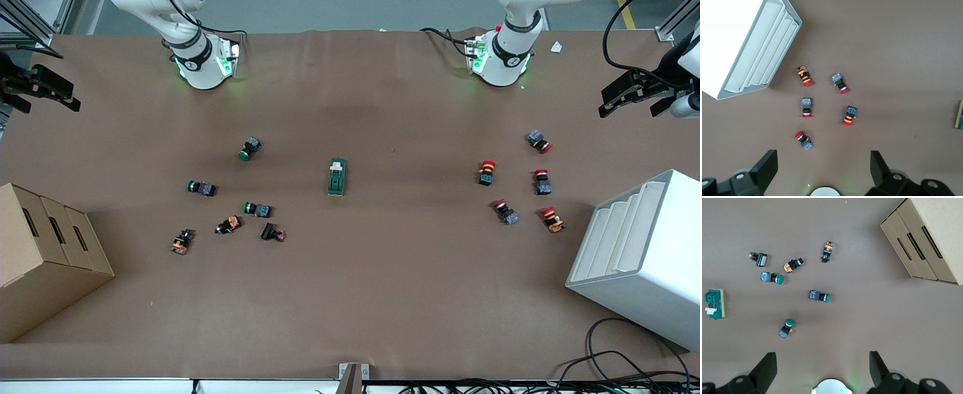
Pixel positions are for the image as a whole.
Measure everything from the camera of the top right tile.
The image puts pixel <717, 157> at a depth of 690 mm.
Looking through the camera, the red push buttons near <807, 107> are about 625 mm away.
From the viewpoint of this photo, pixel <897, 39> is 601 mm away.
